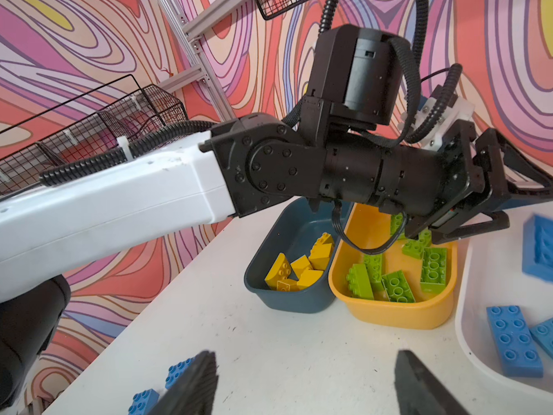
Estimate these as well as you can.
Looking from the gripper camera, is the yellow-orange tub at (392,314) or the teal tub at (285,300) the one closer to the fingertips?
The yellow-orange tub.

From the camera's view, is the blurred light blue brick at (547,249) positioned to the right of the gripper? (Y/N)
Y.

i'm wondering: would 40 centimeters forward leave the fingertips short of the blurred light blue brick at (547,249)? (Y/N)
N.

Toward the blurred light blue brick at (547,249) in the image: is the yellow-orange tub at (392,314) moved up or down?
Up.

